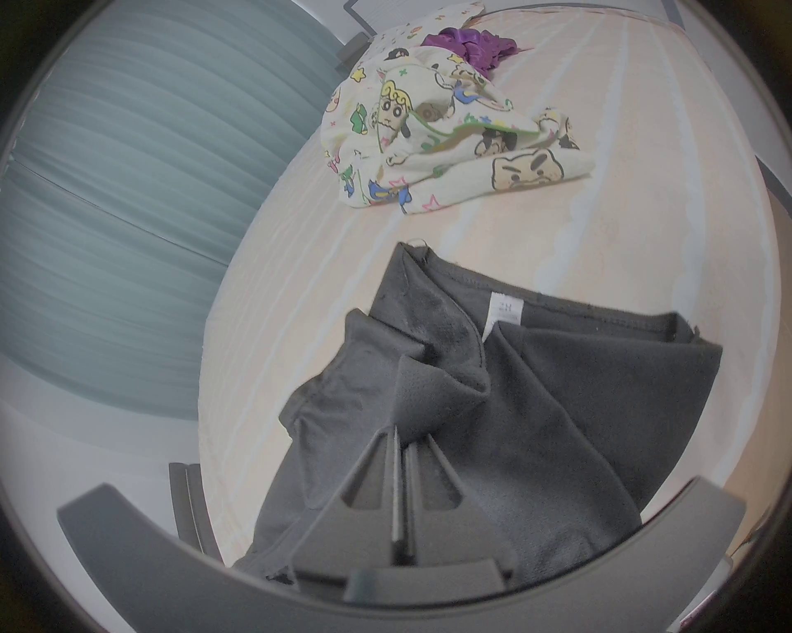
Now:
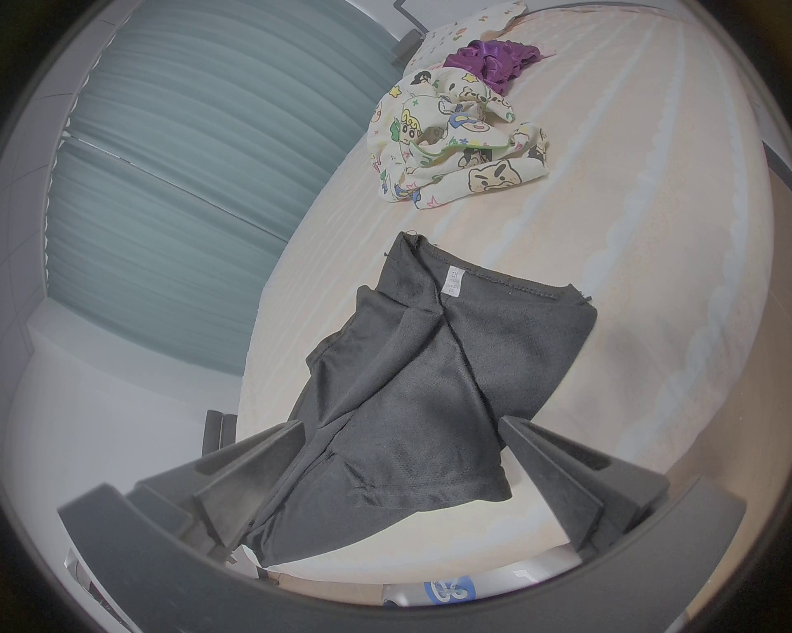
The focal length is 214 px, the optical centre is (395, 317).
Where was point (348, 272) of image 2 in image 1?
[312, 301]
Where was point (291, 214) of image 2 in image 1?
[229, 234]
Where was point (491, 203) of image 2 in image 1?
[522, 205]
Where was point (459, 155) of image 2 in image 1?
[477, 138]
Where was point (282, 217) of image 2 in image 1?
[220, 238]
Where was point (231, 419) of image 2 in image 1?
[195, 471]
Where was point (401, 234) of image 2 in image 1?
[400, 246]
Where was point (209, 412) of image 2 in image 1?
[171, 465]
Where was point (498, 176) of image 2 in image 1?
[535, 168]
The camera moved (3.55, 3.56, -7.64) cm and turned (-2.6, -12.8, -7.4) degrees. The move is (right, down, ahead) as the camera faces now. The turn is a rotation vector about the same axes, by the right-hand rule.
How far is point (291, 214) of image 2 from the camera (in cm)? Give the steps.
Same point in image 1: (229, 234)
Lens distortion: too large to triangulate
Estimated depth ≈ 135.8 cm
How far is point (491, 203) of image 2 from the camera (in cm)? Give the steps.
Same point in image 1: (522, 205)
Lens distortion: too large to triangulate
Estimated depth ≈ 17.5 cm
